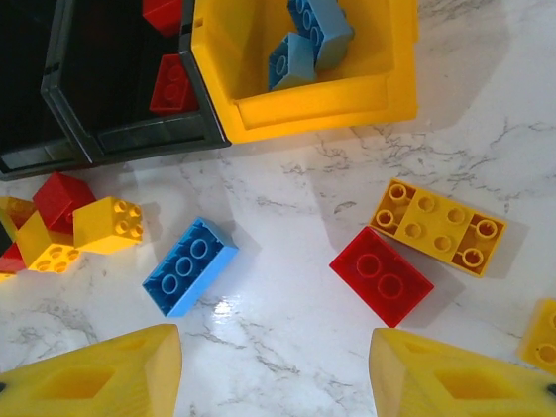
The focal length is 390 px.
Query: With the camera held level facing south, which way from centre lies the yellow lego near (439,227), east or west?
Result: west
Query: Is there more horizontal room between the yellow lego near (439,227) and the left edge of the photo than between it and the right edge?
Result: yes
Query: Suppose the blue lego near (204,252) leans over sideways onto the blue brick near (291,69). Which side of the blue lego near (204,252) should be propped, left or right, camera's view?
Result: right
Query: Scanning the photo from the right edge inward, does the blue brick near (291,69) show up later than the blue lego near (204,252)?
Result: no
